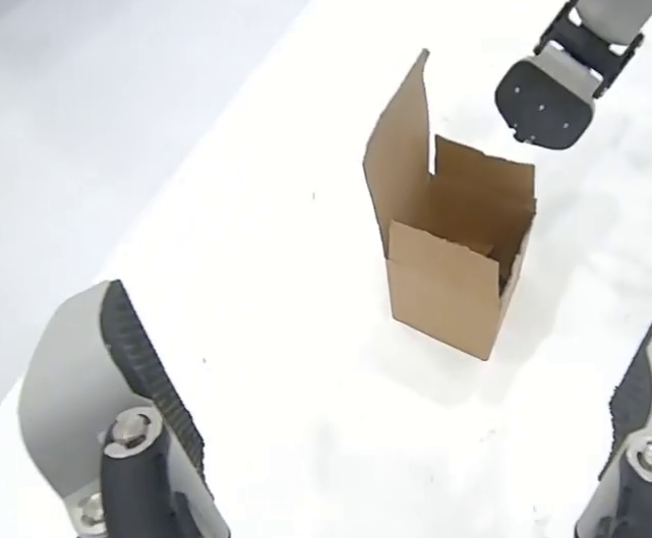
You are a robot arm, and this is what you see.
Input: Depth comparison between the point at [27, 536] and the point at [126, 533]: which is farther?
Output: the point at [27, 536]
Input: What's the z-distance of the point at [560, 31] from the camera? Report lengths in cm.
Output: 27.1 cm
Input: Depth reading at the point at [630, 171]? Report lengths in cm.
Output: 41.5 cm
